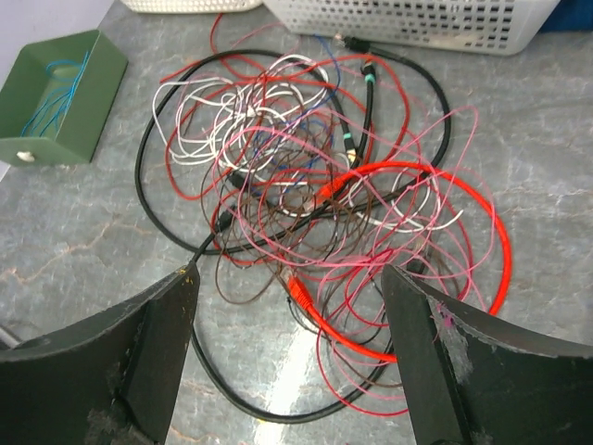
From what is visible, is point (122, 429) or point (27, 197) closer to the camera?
point (122, 429)

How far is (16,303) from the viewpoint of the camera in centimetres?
47.4

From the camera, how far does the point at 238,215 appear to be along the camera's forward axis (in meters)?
0.396

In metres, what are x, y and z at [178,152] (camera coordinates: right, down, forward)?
(-0.151, -0.092, 0.467)

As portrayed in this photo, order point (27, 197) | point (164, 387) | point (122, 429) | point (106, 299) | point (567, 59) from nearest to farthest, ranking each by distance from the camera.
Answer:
point (122, 429) < point (164, 387) < point (567, 59) < point (106, 299) < point (27, 197)

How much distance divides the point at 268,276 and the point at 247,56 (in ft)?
1.009

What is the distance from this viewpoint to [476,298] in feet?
0.966

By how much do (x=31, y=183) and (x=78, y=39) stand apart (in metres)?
0.234

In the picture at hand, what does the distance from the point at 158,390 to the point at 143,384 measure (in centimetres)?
1.3

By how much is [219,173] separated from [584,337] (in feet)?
1.226

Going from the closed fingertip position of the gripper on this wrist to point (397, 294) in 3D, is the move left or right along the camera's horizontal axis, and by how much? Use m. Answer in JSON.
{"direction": "right", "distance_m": 0.038}

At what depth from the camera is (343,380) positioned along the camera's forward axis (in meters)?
0.307

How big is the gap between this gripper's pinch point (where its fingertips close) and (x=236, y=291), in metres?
0.233

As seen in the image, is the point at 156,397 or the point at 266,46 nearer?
the point at 156,397

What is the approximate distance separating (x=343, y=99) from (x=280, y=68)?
10.2 cm

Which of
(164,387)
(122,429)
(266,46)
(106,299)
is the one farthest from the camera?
(266,46)

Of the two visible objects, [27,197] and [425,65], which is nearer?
[425,65]

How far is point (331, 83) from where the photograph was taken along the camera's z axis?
1.382 ft

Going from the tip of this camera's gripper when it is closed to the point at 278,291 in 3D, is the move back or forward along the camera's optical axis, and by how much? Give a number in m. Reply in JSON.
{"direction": "forward", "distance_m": 0.206}

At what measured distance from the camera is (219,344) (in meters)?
0.357

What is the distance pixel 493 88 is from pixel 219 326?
36.0 centimetres

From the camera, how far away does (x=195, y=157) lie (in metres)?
0.453

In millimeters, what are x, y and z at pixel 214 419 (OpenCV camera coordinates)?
(-74, 181, 333)

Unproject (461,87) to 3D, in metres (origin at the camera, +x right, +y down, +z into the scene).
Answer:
(0.170, -0.138, 0.365)

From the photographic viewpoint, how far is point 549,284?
0.921 ft

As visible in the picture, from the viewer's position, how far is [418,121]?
14.48 inches

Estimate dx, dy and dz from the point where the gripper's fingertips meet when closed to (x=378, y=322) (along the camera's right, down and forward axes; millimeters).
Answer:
(74, 65, 164)
